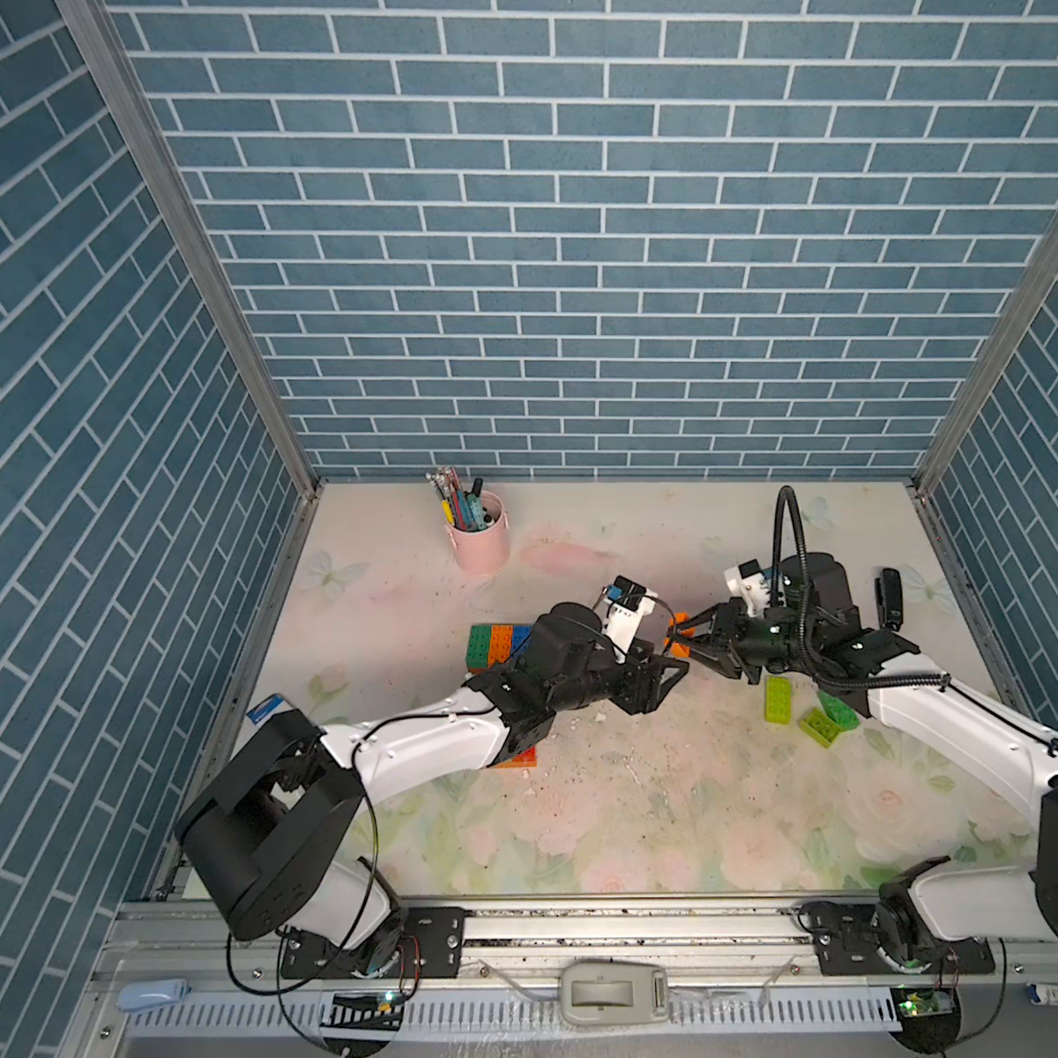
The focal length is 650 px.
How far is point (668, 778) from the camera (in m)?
0.881
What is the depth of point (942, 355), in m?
1.063
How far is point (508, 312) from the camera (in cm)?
99.8
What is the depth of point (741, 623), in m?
0.751
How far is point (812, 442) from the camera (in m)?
1.206
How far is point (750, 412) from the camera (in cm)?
114.7
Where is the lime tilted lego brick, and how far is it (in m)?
(815, 723), 0.912 m
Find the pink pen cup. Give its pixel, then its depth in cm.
(478, 552), 105.5 cm
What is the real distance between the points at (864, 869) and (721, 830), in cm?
17.9
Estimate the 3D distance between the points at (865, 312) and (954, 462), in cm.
38.0
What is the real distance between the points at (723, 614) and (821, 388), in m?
0.545
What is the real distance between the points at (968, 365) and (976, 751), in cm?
79.6
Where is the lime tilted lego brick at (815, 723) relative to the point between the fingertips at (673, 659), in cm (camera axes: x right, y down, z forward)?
21.2, 10.7, 9.5
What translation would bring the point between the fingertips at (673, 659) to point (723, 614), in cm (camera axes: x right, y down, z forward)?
5.3, -6.2, -4.9
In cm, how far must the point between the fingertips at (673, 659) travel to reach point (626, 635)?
10.7
